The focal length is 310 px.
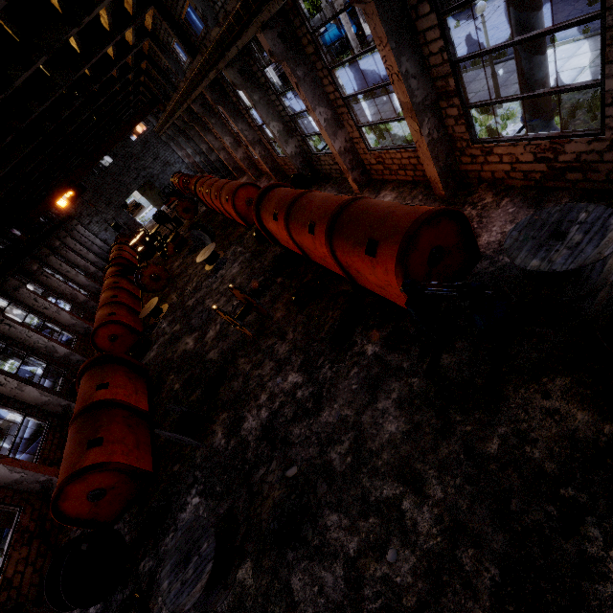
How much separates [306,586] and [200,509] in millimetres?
3710

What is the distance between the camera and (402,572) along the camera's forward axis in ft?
16.1

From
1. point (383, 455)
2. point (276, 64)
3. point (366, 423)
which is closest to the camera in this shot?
point (383, 455)

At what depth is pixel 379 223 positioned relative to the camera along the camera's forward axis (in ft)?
23.6

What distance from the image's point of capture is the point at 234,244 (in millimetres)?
18547

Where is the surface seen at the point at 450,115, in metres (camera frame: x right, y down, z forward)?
(3.80, -5.04, 8.09)

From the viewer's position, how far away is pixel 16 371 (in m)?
15.3

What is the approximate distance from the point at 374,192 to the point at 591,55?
8263 millimetres

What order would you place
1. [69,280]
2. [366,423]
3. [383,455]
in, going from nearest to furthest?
[383,455] → [366,423] → [69,280]

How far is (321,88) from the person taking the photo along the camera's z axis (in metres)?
10.9

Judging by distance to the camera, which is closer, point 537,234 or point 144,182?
point 537,234

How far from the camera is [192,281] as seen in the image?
18844mm

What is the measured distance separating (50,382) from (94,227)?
29.6 metres

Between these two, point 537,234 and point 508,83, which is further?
point 508,83

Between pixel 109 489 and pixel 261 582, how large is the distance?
230 inches

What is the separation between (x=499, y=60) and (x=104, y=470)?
72.0 feet

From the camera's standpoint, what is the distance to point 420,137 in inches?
328

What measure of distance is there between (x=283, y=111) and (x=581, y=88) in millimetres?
11823

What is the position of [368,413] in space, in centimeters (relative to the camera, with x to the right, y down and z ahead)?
(139, 240, 688)

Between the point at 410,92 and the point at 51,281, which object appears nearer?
the point at 410,92

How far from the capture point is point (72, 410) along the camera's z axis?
15305mm

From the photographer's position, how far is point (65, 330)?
21.2 m

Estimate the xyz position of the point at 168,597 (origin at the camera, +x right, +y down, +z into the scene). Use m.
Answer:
(-2.79, 5.86, 6.18)
